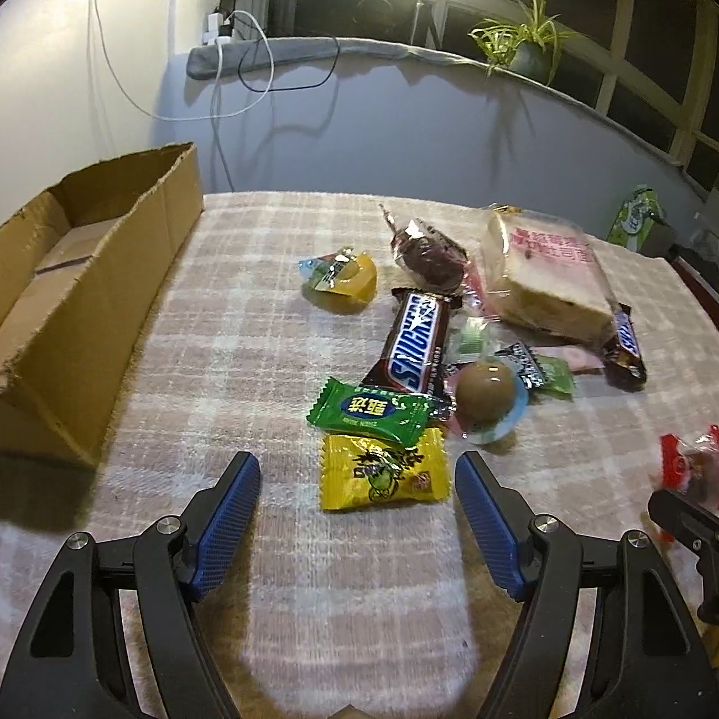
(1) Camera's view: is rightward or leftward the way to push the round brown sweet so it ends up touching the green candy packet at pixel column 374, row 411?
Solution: Leftward.
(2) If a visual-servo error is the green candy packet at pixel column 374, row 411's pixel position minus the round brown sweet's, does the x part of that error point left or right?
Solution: Left.
